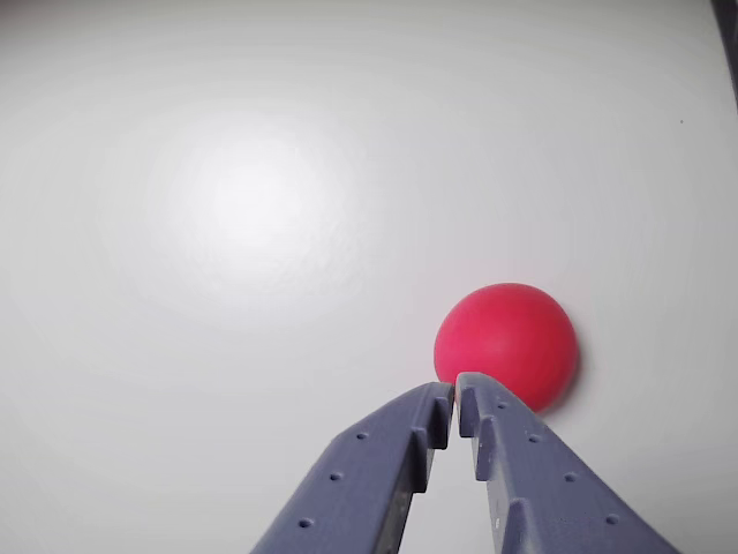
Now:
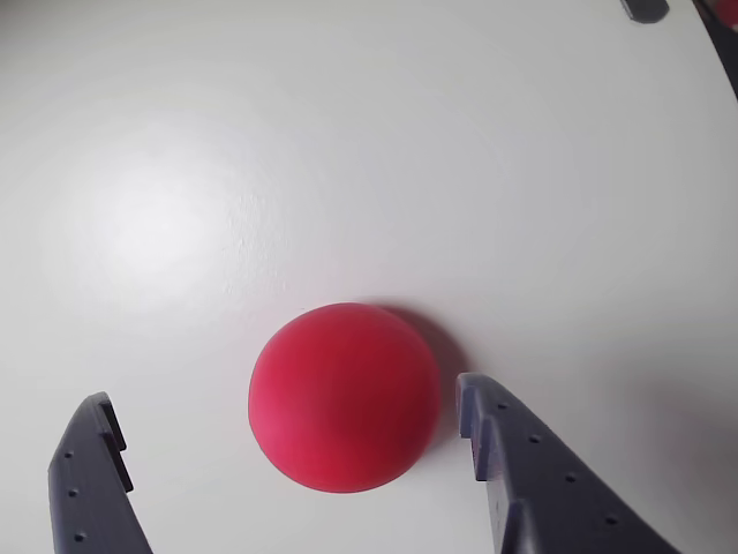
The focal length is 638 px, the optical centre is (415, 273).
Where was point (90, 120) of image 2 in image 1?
[362, 83]
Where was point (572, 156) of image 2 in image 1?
[691, 248]
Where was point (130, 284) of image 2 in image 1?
[358, 218]
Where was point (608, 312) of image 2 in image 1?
[683, 361]
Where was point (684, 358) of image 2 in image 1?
[720, 413]
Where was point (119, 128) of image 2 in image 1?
[386, 100]
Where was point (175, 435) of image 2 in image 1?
[347, 346]
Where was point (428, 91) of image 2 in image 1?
[616, 170]
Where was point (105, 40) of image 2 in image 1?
[390, 29]
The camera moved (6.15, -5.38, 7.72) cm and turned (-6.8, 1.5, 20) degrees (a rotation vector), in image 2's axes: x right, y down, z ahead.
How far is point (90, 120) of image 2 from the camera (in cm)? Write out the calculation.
Match in image 1: (362, 83)
Lens distortion: too large to triangulate
Depth by eye ≈ 22.2 cm
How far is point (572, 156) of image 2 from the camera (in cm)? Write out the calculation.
Match in image 1: (691, 248)
Lens distortion: too large to triangulate
Depth by eye ≈ 23.0 cm
